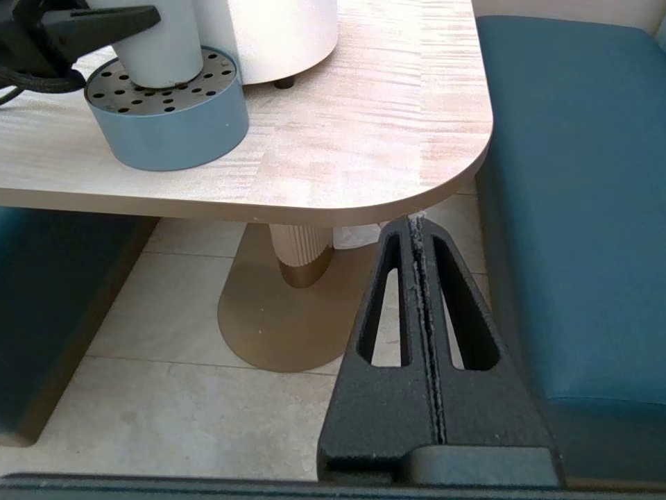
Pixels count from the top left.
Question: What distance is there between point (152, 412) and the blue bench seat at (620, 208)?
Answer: Roughly 103.3 centimeters.

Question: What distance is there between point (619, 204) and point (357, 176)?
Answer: Roughly 62.6 centimeters.

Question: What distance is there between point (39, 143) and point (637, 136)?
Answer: Roughly 101.7 centimeters.

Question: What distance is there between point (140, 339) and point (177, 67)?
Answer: Roughly 92.0 centimeters.

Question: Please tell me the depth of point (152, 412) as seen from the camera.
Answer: Depth: 102.2 centimeters.

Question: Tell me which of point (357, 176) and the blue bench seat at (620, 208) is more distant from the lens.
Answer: Farther: the blue bench seat at (620, 208)

